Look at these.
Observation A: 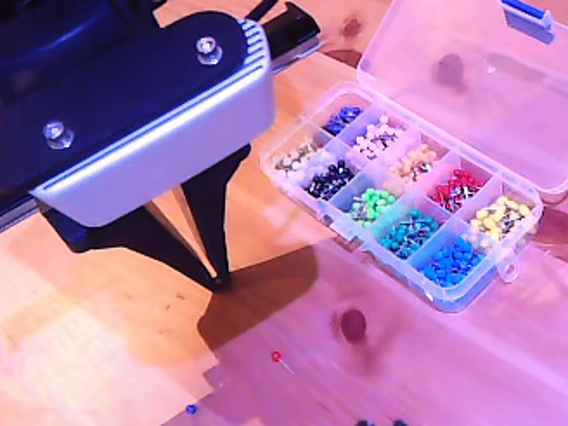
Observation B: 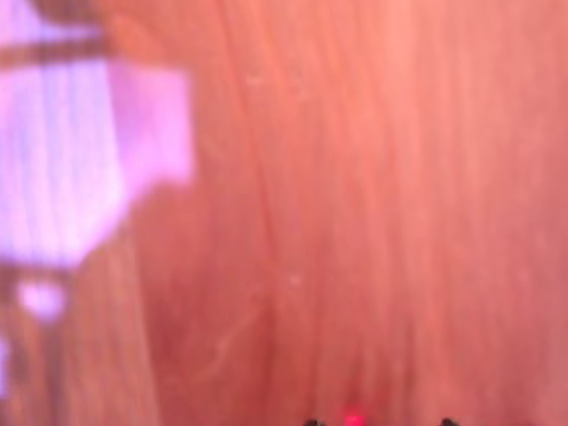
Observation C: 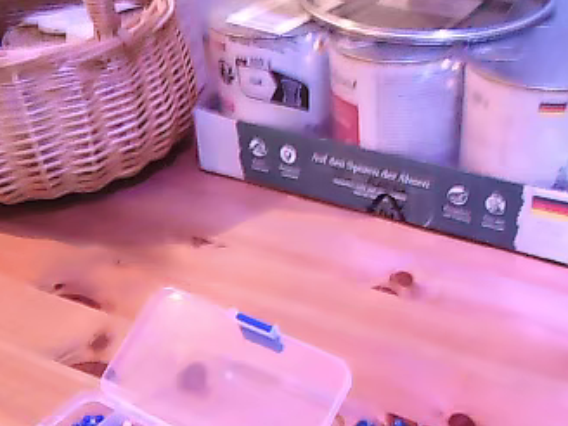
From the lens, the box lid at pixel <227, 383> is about 0.431 m away.
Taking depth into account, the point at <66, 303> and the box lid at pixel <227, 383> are 0.132 m apart.
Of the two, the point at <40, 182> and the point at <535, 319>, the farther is the point at <40, 182>.
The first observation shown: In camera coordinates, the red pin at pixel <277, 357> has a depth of 0.330 m.
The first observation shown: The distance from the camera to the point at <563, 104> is 0.371 m.
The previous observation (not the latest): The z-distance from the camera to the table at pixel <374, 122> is 0.134 m.
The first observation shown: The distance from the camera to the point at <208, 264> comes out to 0.355 m.
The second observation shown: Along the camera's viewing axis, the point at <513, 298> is 0.134 m out.
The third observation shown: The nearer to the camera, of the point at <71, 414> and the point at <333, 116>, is the point at <71, 414>.
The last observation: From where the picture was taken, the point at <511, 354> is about 0.430 m away.
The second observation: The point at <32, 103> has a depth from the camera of 0.139 m.
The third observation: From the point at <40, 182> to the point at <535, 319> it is 0.353 m.
